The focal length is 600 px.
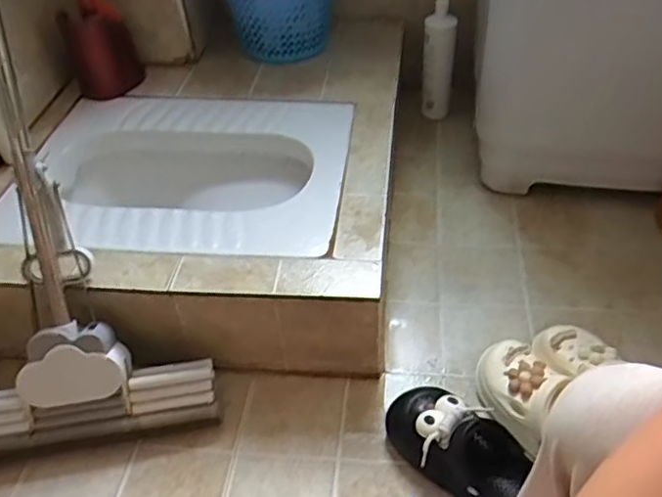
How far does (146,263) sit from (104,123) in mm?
451

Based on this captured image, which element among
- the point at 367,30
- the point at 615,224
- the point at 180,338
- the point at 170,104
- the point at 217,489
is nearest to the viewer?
the point at 217,489

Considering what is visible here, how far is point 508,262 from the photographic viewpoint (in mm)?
1084

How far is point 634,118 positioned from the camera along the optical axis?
0.933 metres

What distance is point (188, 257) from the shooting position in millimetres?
906

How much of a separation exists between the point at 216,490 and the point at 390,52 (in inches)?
41.13

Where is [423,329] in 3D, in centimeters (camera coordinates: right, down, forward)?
(15.9, 13.8, 101.4)

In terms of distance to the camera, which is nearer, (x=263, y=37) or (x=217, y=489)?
(x=217, y=489)

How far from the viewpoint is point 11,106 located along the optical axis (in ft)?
2.631

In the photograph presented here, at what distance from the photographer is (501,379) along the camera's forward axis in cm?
87.7

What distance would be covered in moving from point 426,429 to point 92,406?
0.479m

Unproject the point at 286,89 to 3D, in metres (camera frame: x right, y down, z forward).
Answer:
(-0.096, -0.348, 1.315)

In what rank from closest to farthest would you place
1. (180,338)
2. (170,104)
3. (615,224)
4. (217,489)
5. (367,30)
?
(217,489) < (180,338) < (615,224) < (170,104) < (367,30)

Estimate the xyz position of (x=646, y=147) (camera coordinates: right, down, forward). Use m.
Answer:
(0.543, -0.174, 1.005)

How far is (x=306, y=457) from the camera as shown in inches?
34.12

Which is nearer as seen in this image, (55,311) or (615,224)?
(55,311)

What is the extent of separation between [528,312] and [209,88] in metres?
0.843

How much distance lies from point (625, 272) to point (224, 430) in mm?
726

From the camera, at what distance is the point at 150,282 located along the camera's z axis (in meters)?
0.878

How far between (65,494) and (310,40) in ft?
3.300

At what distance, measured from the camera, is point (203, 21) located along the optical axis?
1347mm

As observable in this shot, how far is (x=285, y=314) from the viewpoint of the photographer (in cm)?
87.0

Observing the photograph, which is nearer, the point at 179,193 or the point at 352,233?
the point at 352,233
